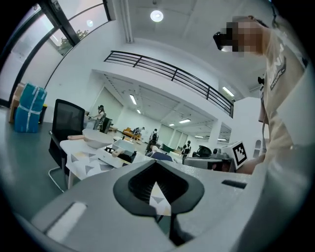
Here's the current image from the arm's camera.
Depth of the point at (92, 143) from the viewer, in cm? ~43.9cm.
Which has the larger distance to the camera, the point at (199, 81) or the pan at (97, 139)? The point at (199, 81).
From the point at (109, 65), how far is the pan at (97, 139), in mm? ~3010mm.
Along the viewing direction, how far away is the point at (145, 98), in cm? ~369.5cm.
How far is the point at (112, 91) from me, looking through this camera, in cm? ~382.3cm.
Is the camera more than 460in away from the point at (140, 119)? Nope.
